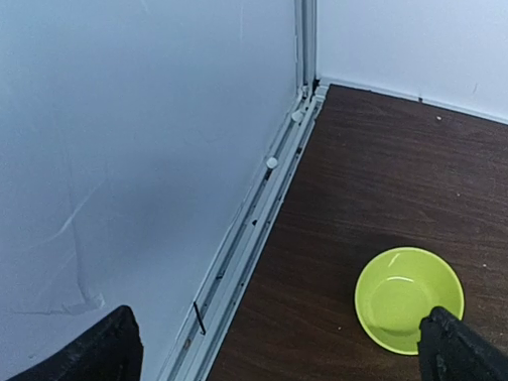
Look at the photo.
lateral move to align with the green bowl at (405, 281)	Right by 138 mm.
the green bowl distance along gripper axis	189 mm.
